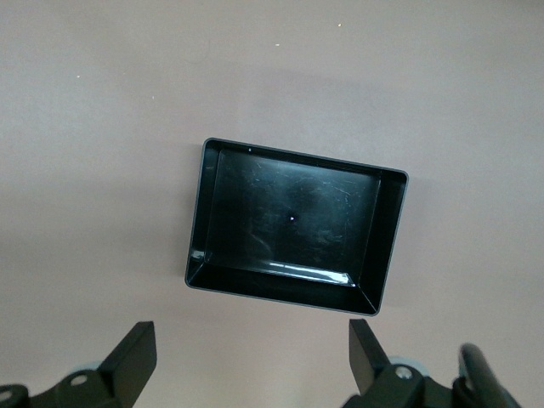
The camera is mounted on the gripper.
### Guess how far the surface at [76, 86] is from the lens. (Unit: cm)
58.4 centimetres

### The surface at [158, 296] is how far from the camera? (Unit: cm)
62.8 centimetres

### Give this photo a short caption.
Black tray below a robot gripper

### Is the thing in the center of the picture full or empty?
It is empty.

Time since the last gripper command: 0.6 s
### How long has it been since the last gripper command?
0.6 seconds

### I'd like the distance from the camera to the empty black box at pixel [290, 222]. (Unit: cm)
61.1 centimetres

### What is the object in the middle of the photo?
It is a black rectangular tray or box.

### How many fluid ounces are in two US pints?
32 fluid ounces

